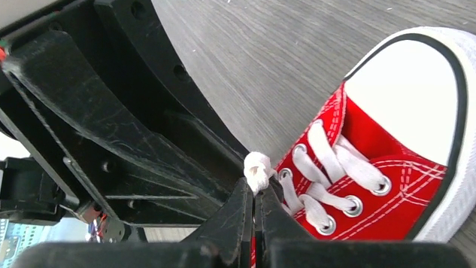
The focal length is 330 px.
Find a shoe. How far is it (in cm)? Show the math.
Pixel: (382, 172)
Edge pixels: (341, 82), (461, 224)
Size in the image = sqrt((461 - 341)^2 + (224 - 82)^2) = 186 px
Real size: about 8.6 cm
Distance = focal length * real size / size in the image = 330 * 8.6 / 186 = 15.3 cm
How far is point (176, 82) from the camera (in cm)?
15.2
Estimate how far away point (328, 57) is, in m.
0.233
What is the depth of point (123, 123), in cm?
13.1
